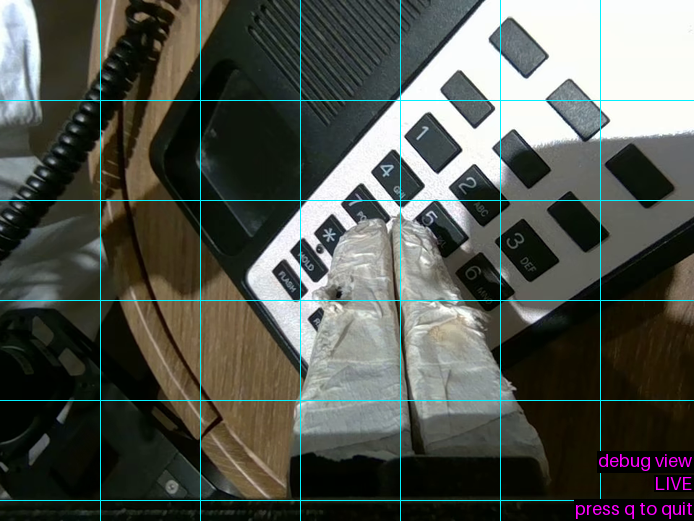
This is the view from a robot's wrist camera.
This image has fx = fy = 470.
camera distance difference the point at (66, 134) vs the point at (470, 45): 11 cm
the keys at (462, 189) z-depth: 13 cm
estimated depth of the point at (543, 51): 11 cm
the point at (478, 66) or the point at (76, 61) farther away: the point at (76, 61)
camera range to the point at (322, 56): 14 cm
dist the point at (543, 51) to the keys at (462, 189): 4 cm
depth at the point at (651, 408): 16 cm
